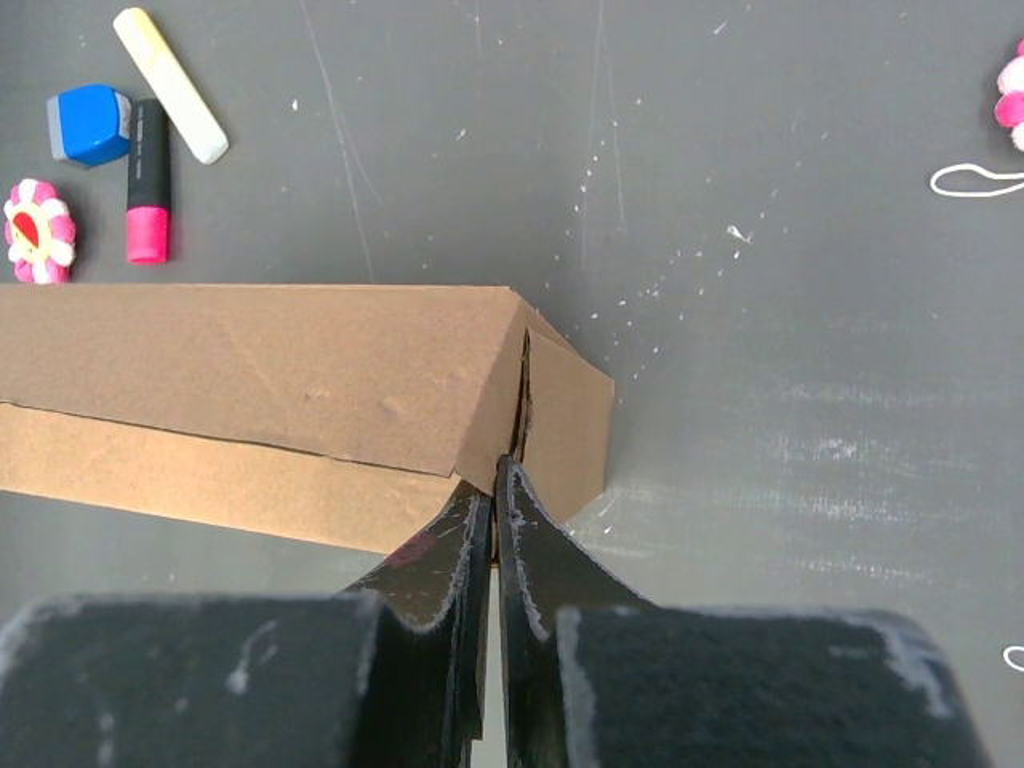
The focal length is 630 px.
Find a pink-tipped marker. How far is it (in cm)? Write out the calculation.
Location: (148, 223)
Opposite edges: (148, 100), (148, 264)
Span in pixels = 264 − 100 = 164 px
True span ≈ 10.8 cm
Depth = focal length × true span ÷ span in pixels = 630 × 10.8 ÷ 164 = 41.5 cm
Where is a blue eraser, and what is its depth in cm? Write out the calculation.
Location: (90, 116)
Opposite edges: (88, 85), (88, 165)
Span in pixels = 165 − 85 = 80 px
True span ≈ 5.0 cm
Depth = focal length × true span ÷ span in pixels = 630 × 5.0 ÷ 80 = 39.4 cm
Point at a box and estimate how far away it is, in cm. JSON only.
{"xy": [322, 415], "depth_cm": 15.0}
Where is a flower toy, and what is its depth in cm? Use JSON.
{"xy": [37, 228], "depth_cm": 40.8}
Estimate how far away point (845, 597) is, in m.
0.295
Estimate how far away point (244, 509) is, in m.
0.165
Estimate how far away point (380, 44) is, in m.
0.369
